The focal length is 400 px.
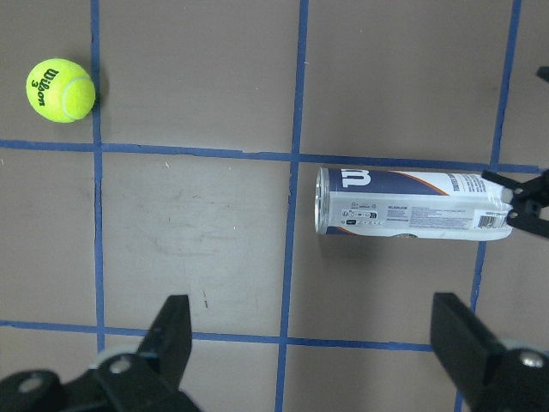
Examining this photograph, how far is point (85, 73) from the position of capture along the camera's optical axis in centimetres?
43.8

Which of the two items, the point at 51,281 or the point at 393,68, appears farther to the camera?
the point at 51,281

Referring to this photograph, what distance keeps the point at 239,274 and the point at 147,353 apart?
1.306 ft

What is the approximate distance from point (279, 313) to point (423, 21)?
1.271ft

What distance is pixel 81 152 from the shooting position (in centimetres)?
48.0

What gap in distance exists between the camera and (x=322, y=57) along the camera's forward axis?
0.459 metres

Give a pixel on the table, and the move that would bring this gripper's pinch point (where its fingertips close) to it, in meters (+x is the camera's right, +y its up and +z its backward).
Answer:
(317, 344), offset (0.035, -0.142, -0.359)

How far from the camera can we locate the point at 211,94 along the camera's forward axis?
1.535 ft

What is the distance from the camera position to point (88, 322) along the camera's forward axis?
1.696 ft

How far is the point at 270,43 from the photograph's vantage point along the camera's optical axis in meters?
0.457

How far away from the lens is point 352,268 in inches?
19.71

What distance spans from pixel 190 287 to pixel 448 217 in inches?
12.39

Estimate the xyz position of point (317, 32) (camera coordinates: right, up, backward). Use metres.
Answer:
(0.041, 0.196, -0.455)

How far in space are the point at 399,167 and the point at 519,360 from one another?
1.309 feet

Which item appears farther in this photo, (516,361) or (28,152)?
(28,152)

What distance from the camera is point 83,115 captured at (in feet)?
1.469

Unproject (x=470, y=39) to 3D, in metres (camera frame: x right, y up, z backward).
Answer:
(0.215, 0.188, -0.454)

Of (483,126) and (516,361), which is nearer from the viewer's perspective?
(516,361)
